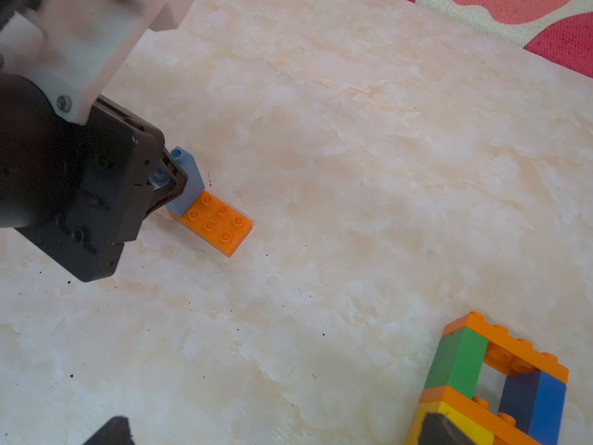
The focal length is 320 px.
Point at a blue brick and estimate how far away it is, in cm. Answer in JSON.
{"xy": [534, 392], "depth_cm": 19.6}
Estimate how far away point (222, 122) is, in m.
0.319
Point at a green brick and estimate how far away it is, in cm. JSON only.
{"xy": [454, 366], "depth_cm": 19.9}
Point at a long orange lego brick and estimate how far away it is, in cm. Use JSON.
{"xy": [512, 356], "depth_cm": 20.9}
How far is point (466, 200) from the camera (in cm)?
29.1
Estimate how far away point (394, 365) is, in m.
0.228
